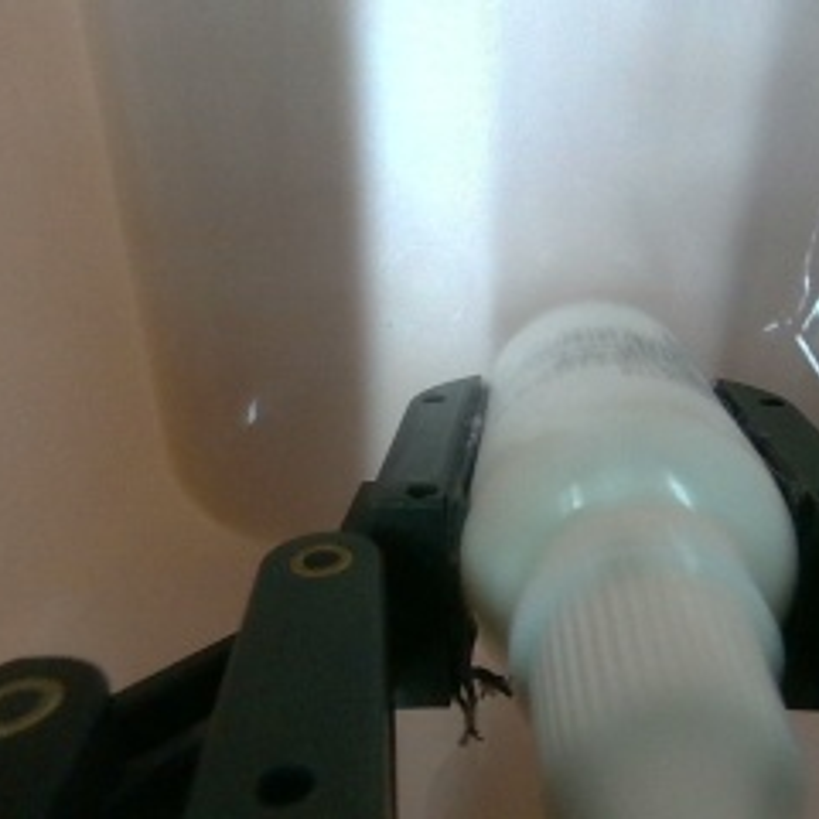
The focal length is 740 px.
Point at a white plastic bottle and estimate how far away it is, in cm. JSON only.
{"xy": [629, 557], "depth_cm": 6.5}
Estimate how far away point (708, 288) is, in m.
0.118
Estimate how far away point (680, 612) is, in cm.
6.0
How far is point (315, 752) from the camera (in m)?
0.051
